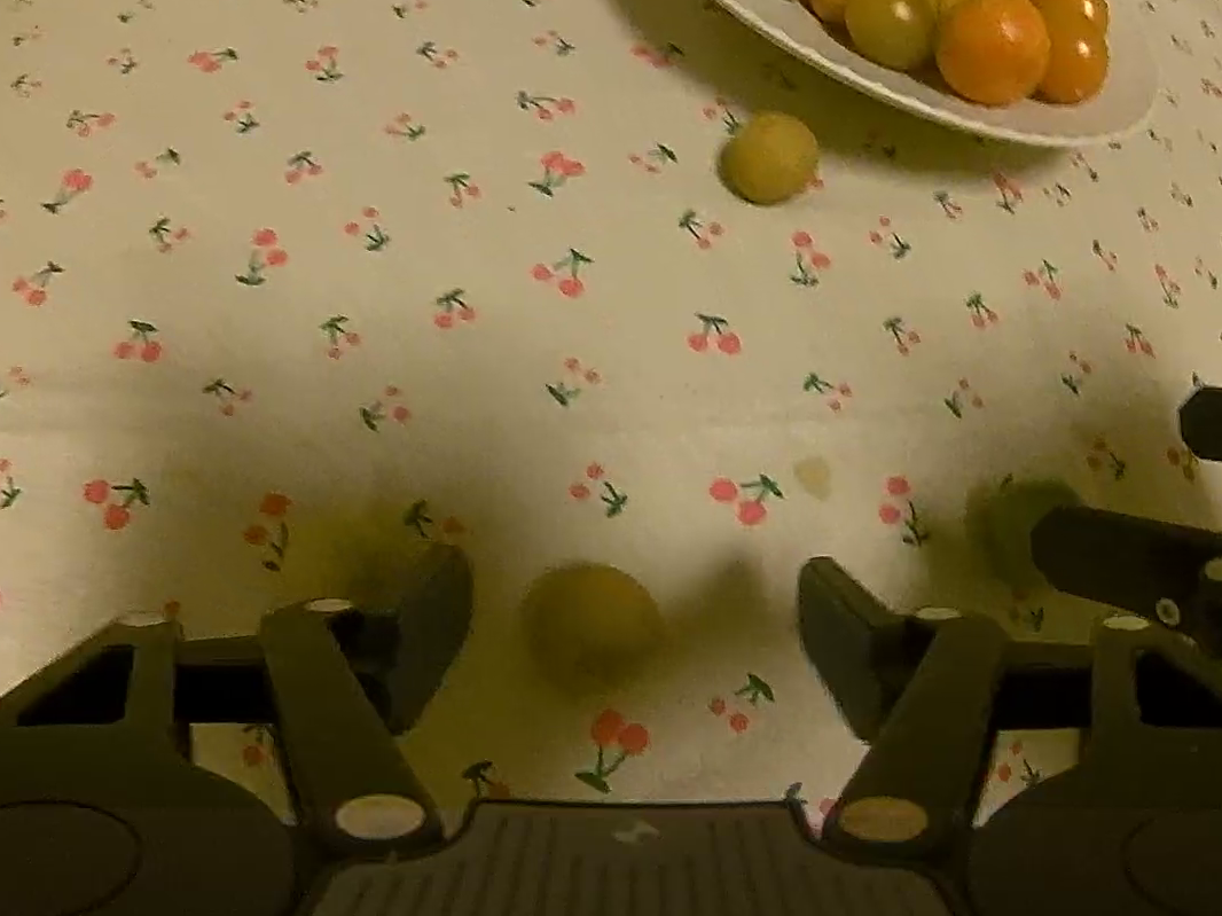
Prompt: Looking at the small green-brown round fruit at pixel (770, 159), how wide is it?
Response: about 2.9 cm

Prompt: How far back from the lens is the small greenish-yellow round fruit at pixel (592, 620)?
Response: about 16.9 cm

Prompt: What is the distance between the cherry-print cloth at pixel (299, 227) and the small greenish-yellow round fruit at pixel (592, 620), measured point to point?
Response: about 13.5 cm

